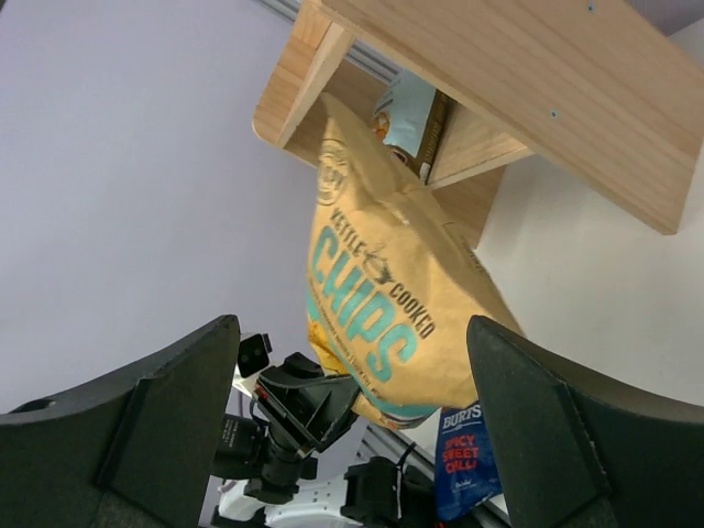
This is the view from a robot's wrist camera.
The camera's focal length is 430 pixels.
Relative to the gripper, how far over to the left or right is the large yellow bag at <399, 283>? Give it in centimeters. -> My estimate is 2.9 centimeters right.
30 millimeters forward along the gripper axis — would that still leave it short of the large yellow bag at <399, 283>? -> Yes.
